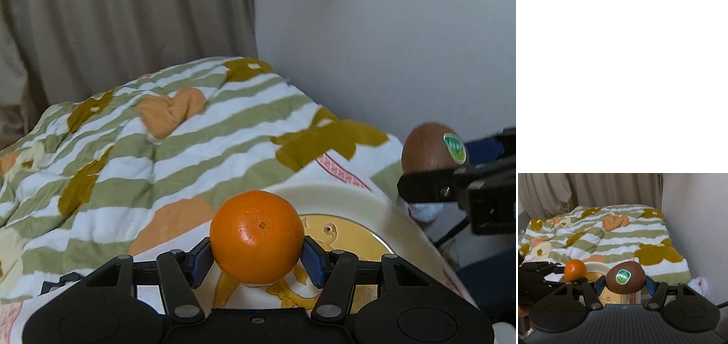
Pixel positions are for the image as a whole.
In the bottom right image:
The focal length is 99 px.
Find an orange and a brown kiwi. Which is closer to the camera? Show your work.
Orange: pixel (575, 270), depth ≈ 19.5 cm
Brown kiwi: pixel (625, 279), depth ≈ 11.8 cm
Depths: 11.8 < 19.5
Closer to the camera: brown kiwi
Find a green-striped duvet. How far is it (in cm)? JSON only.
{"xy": [596, 236], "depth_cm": 66.4}
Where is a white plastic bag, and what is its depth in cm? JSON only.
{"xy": [698, 283], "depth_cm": 45.2}
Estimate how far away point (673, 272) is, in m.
0.354
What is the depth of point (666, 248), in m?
0.427
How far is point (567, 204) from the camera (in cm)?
103.4
